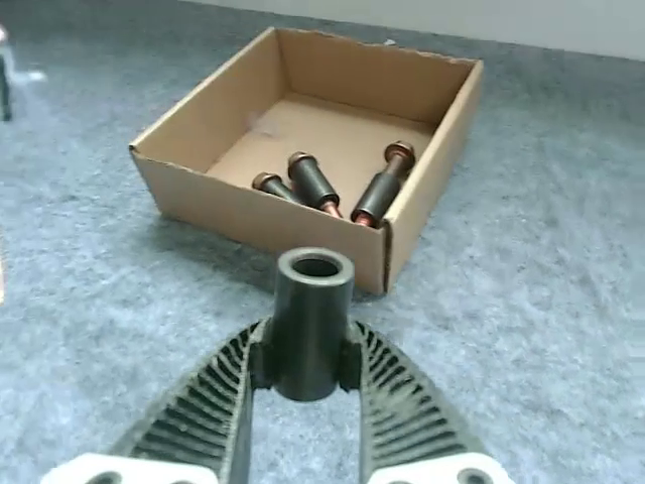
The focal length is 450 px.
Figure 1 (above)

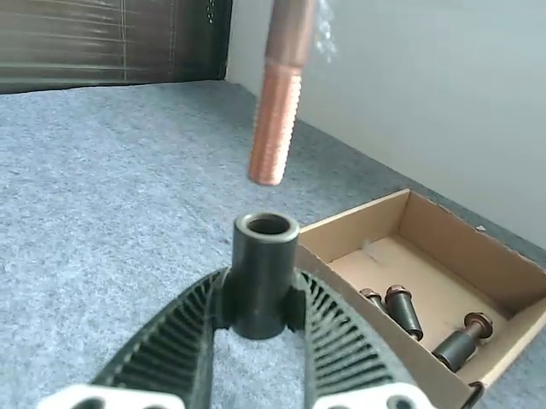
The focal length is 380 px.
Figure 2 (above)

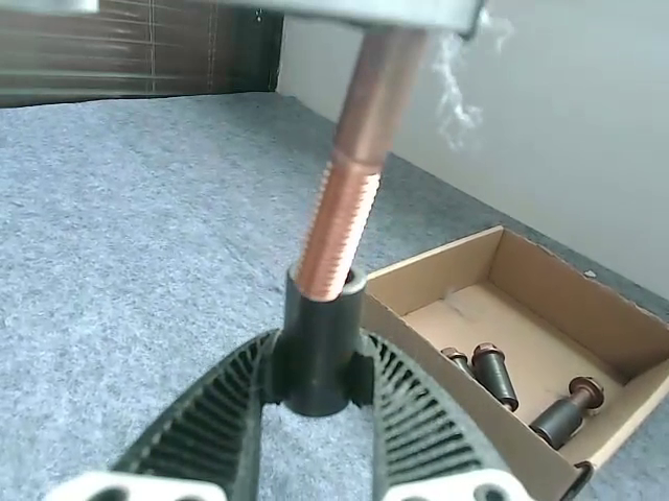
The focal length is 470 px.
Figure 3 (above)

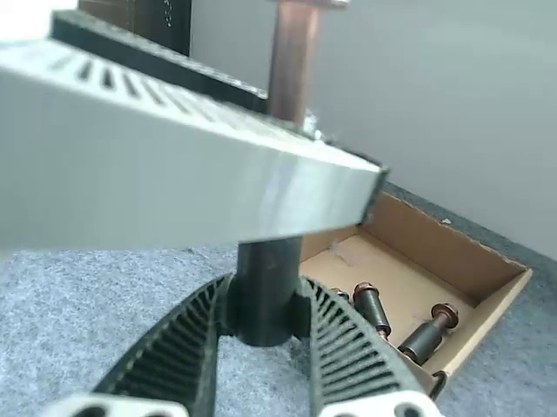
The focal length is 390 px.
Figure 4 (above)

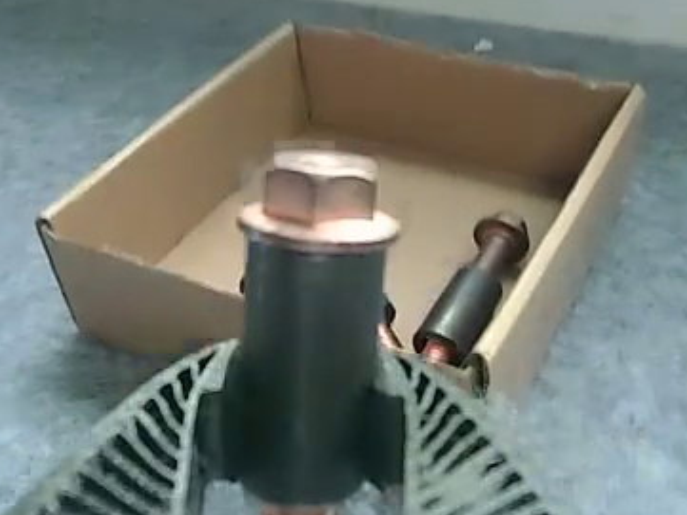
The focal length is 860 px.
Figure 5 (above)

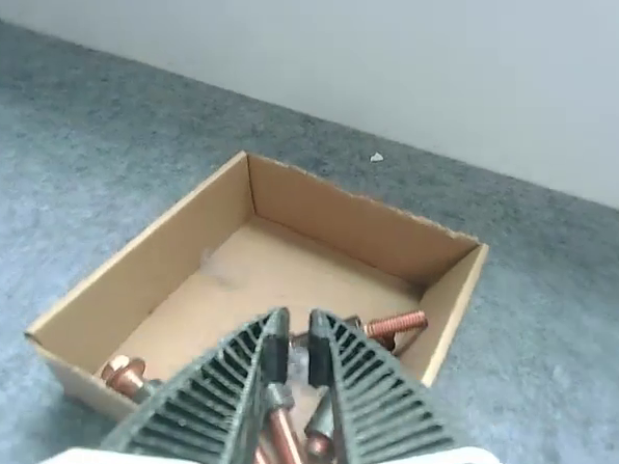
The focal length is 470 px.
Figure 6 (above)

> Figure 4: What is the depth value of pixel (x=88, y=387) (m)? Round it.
Roughly 0.22m.
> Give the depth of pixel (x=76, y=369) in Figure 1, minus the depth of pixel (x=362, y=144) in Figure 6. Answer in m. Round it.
-0.17m.
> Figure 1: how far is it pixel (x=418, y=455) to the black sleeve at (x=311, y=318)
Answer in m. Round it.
Roughly 0.04m.
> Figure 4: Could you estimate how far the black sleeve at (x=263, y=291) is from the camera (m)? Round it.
Roughly 0.11m.
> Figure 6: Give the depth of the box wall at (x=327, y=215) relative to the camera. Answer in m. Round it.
Roughly 0.28m.
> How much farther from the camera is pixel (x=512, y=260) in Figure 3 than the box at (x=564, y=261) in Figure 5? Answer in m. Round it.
0.11m.
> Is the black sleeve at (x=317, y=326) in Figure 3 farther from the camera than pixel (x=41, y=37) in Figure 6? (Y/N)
N.
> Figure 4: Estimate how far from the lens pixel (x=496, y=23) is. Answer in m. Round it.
Roughly 0.39m.
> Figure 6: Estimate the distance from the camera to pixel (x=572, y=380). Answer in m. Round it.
Roughly 0.24m.
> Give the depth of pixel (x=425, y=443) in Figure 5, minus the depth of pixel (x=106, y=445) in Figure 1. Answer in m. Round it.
-0.09m.
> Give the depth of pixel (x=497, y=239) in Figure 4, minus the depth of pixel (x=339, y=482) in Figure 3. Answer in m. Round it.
0.21m.
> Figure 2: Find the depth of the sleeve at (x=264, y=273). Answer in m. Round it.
Roughly 0.10m.
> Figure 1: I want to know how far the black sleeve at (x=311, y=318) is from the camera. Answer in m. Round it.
Roughly 0.10m.
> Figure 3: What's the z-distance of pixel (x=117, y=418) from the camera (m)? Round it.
Roughly 0.23m.
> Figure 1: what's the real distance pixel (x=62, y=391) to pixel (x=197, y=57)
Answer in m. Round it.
Roughly 0.31m.
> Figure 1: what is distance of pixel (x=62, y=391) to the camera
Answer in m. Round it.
Roughly 0.20m.
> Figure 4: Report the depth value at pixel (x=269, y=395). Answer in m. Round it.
Roughly 0.23m.
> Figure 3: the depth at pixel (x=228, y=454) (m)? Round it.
Roughly 0.08m.
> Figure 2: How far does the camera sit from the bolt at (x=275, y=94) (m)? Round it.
Roughly 0.08m.
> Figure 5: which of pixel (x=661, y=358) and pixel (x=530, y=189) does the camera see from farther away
Pixel (x=530, y=189).
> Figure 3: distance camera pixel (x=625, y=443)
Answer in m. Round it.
Roughly 0.28m.
